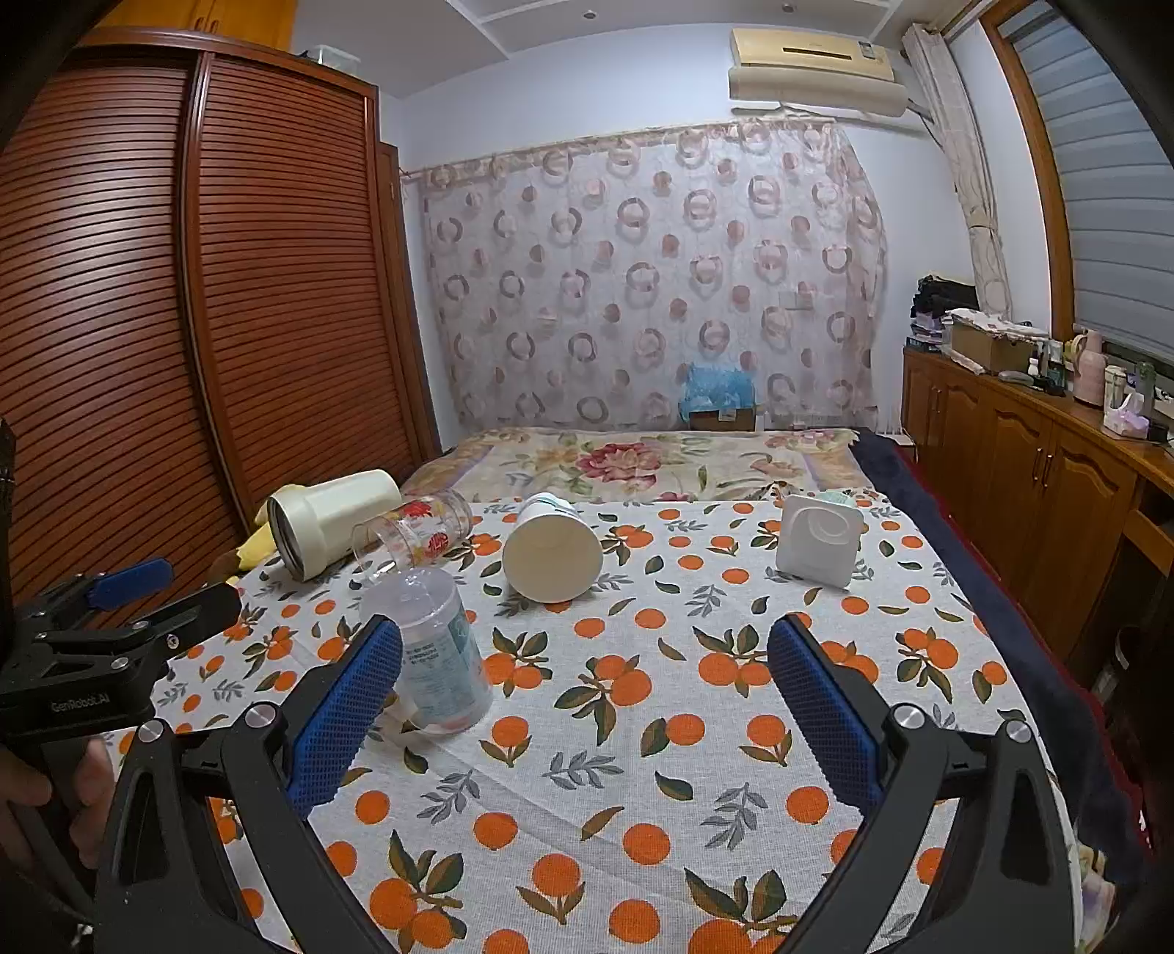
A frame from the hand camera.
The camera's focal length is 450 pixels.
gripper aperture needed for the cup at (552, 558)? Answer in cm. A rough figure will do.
about 7 cm
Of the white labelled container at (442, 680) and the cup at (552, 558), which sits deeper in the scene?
the cup
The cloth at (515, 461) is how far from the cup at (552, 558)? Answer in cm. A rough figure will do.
about 109 cm
